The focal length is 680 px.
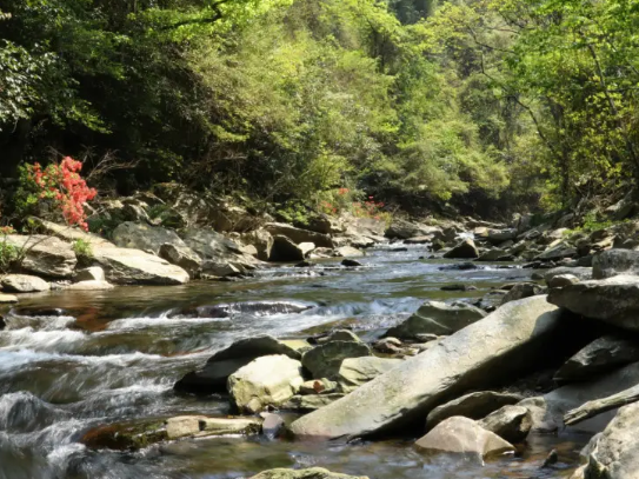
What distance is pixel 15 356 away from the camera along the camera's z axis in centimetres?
710

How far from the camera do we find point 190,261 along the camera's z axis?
1409cm

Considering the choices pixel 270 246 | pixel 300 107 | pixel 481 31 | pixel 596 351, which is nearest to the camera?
pixel 596 351

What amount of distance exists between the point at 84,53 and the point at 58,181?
9.52ft

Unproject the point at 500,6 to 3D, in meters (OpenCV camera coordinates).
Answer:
(5.53, -7.17, 21.16)

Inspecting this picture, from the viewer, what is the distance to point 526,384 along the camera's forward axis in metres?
5.55

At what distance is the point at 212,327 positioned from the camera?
27.8 ft

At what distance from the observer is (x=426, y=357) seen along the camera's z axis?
5.25 m

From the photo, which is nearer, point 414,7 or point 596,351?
point 596,351

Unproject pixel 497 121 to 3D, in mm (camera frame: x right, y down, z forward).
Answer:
(10738, -7205, 42336)

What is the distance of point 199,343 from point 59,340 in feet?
5.47

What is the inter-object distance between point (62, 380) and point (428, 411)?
3.41 m

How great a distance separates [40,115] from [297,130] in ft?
25.4

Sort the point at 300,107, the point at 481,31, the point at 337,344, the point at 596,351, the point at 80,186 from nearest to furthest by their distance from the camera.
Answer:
the point at 596,351 < the point at 337,344 < the point at 80,186 < the point at 300,107 < the point at 481,31

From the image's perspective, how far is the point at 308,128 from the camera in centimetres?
2154

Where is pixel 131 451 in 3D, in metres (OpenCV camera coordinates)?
(-1.23, 1.38, 4.45)

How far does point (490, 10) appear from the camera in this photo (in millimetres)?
24767

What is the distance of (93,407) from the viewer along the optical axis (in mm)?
5544

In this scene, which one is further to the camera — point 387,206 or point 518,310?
point 387,206

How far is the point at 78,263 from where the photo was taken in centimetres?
1266

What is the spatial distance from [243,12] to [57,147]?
587cm

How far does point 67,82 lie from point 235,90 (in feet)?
18.3
